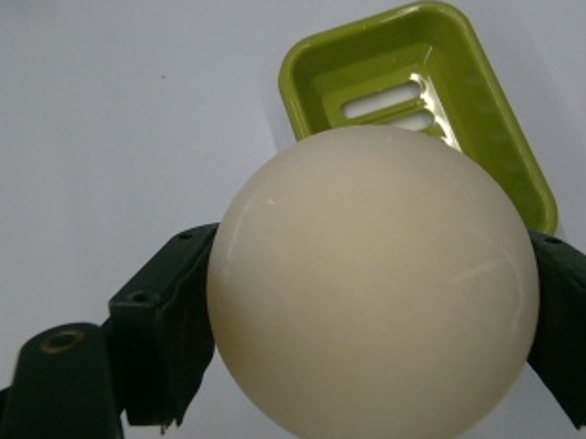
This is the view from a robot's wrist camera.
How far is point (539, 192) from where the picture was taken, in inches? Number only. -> 6.3
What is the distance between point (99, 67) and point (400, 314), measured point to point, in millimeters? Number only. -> 248
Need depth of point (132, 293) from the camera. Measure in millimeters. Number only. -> 69
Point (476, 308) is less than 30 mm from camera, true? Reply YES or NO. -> NO.
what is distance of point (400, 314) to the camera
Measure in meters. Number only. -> 0.070
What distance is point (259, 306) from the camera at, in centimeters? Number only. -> 7.5
